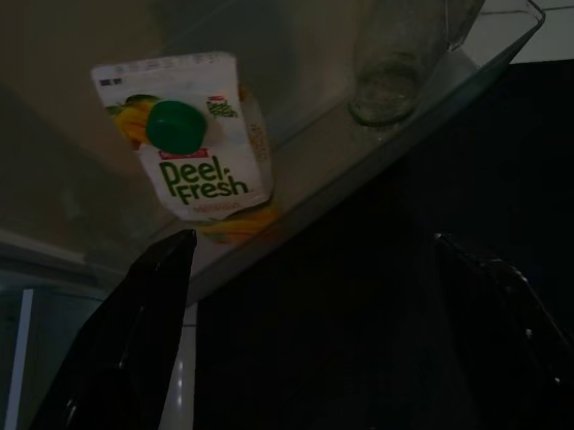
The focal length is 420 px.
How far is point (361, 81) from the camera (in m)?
0.25
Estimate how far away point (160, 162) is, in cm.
17.1
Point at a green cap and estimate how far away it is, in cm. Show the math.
Position in the image: (176, 129)
Edge pixels: (148, 118), (203, 136)
Apparent span = √((203 - 148)² + (136 - 118)²) = 58 px
Actual span ≈ 2.0 cm
Distance = focal length × actual span / apparent span = 420 × 2.0 / 58 = 14.5 cm
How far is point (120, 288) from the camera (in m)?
0.08
